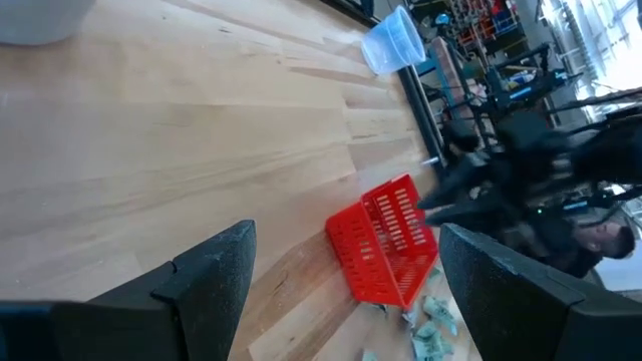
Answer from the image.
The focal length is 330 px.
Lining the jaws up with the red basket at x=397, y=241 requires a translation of 8.6 centimeters right and 16.1 centimeters down.
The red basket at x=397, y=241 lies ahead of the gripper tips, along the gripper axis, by 27.9 centimeters.
